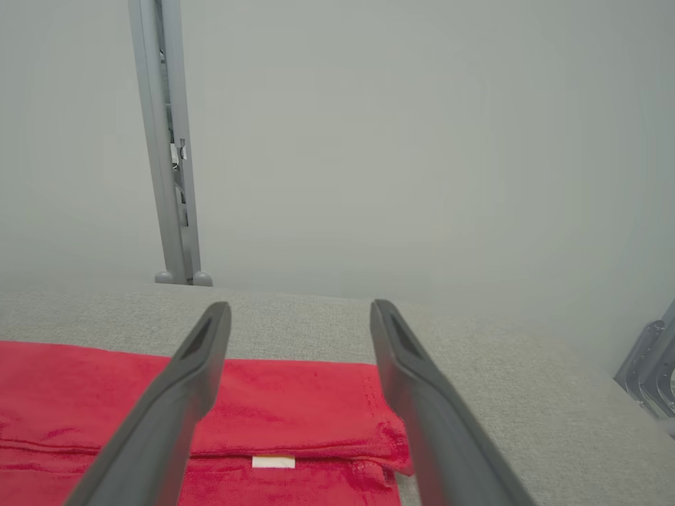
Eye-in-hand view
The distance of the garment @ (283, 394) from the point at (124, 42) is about 60.0 cm.
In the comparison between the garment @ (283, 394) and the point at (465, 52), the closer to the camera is the garment @ (283, 394).
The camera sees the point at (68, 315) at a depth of 32.2 cm.
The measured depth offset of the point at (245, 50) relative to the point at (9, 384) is 33.3 cm.
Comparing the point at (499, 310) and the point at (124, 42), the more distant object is the point at (499, 310).
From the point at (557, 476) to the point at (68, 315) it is 43.6 cm.
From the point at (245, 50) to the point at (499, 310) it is 68.3 cm.
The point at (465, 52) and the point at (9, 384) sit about 68.3 cm from each other.
